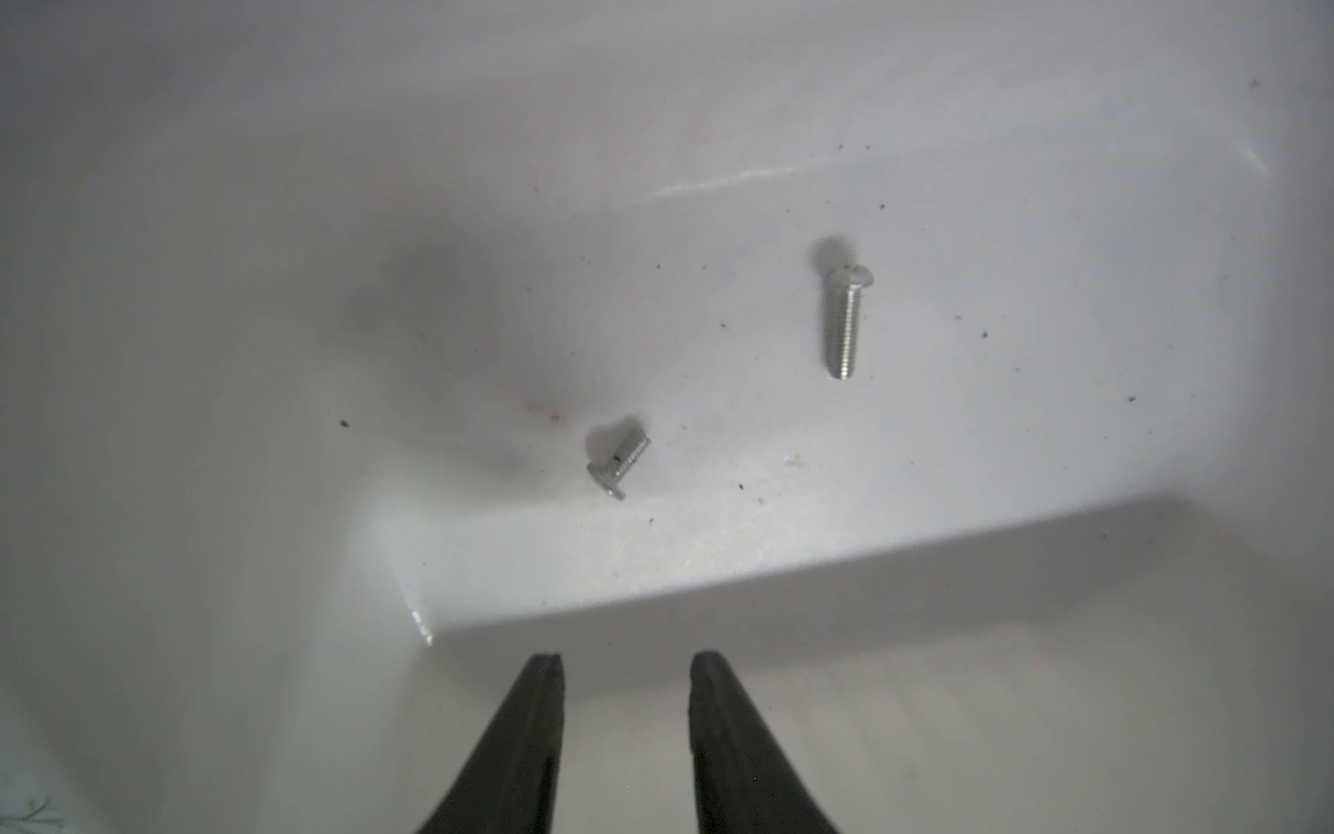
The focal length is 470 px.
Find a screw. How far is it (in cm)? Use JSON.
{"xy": [608, 473], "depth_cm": 11.0}
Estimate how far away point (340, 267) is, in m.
0.094
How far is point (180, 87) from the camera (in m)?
0.083
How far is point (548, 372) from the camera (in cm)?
10.1
